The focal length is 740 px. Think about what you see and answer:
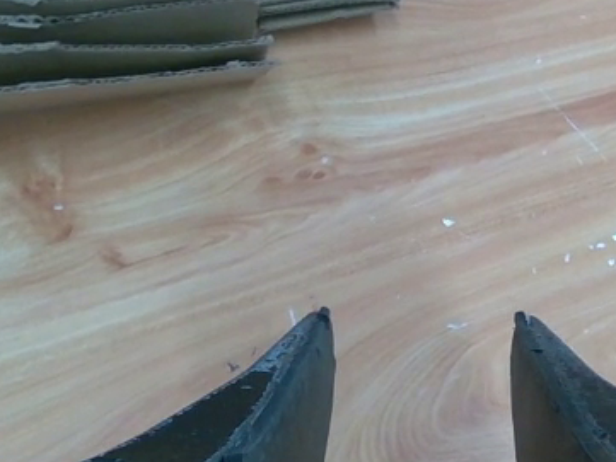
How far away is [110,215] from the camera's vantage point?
264mm

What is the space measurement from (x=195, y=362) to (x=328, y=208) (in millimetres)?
71

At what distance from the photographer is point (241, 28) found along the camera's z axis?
0.230 m

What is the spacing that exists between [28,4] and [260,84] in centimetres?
9.5

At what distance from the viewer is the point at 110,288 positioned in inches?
10.01

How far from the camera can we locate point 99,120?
0.911ft

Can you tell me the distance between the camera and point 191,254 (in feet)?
0.855

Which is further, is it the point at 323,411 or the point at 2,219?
the point at 2,219

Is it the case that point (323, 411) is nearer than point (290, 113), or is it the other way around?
point (323, 411)

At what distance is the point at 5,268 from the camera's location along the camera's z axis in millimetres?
255

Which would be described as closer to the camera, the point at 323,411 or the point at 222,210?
the point at 323,411

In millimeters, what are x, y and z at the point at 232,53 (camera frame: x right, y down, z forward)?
(-22, -54, 231)

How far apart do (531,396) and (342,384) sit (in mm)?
139

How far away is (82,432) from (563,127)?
0.685 ft

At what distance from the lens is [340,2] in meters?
0.276

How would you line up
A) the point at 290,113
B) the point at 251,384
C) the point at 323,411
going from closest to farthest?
the point at 251,384
the point at 323,411
the point at 290,113

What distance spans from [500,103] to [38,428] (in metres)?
0.203

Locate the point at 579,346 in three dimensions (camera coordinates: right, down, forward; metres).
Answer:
(0.098, 0.042, 0.256)

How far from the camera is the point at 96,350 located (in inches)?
9.69

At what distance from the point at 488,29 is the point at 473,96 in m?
0.036

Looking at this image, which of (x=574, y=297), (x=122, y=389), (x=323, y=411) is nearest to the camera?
(x=323, y=411)

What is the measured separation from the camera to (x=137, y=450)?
84 millimetres

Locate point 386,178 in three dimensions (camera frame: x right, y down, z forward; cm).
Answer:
(3.0, -2.0, 27.7)
